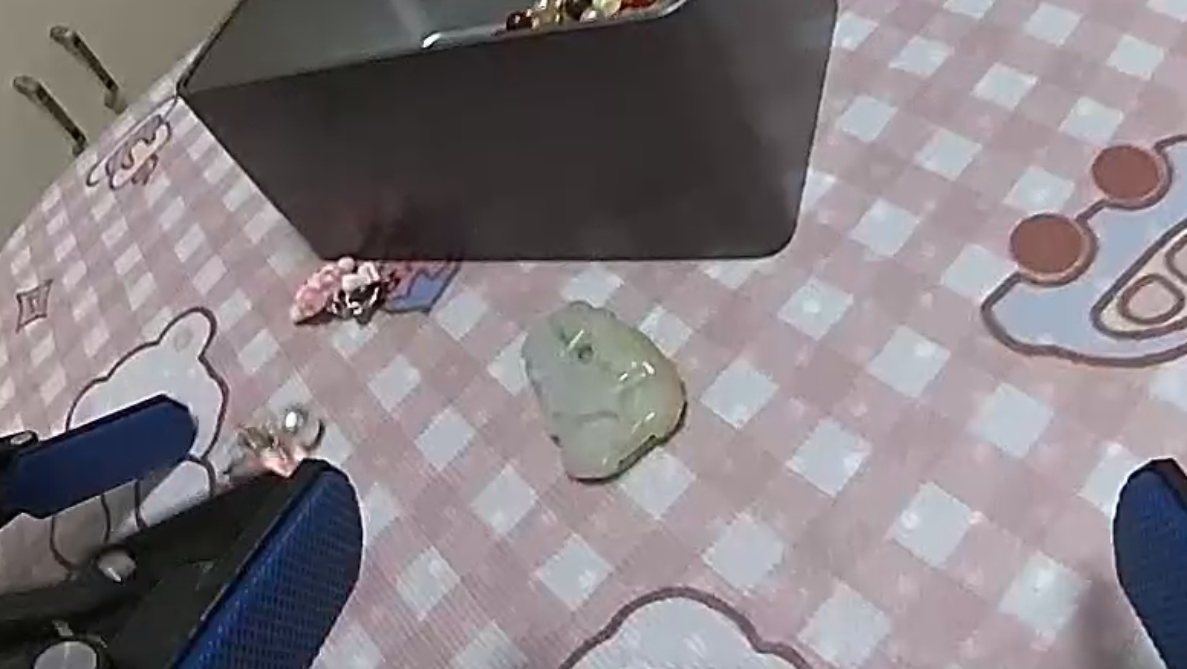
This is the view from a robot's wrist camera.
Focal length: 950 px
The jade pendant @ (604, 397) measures 3.0 cm across.
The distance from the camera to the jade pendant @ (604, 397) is 19.0 cm.
